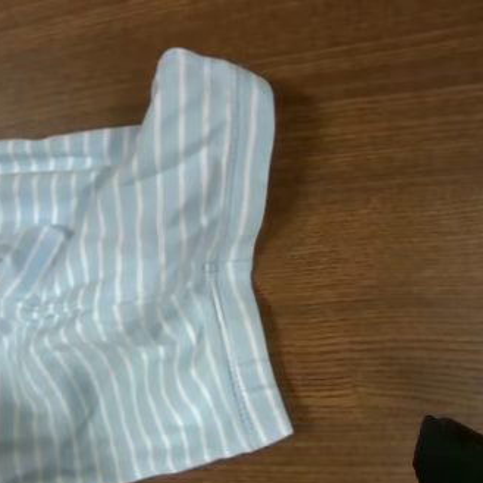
**Is the garment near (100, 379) on the left or right of the gripper as seen in the photo? Return JSON.**
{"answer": "left"}

**After a 20 cm push forward along its pointing axis, is the end effector still shy of the garment? Return JSON.**
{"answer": false}

